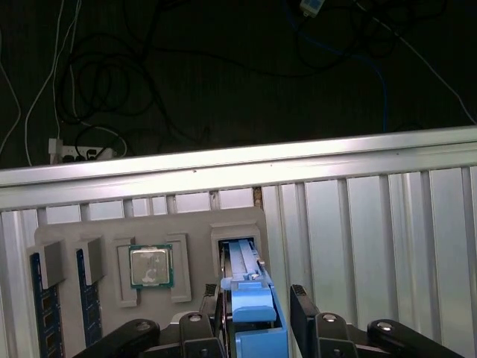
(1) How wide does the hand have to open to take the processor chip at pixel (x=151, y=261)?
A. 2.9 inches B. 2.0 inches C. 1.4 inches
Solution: C
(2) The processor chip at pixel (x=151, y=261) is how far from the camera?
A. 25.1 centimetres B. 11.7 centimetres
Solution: A
